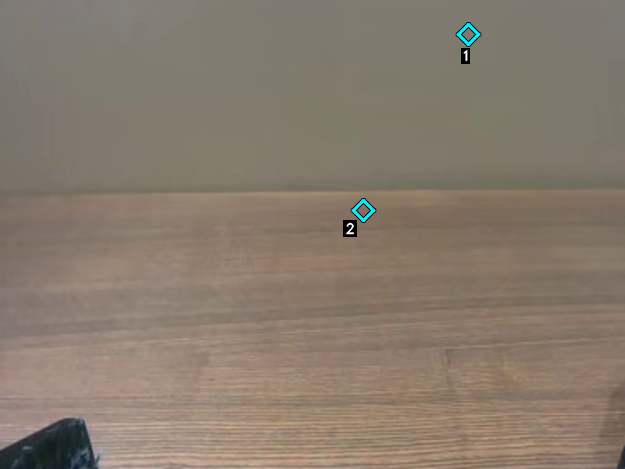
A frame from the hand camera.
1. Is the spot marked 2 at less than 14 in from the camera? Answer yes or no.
No.
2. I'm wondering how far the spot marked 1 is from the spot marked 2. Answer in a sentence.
A string stretched from the spot marked 2 to the spot marked 1 would measure 8.2 in.
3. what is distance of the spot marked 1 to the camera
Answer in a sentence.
Along the camera's viewing axis, the spot marked 1 is 21.8 in out.
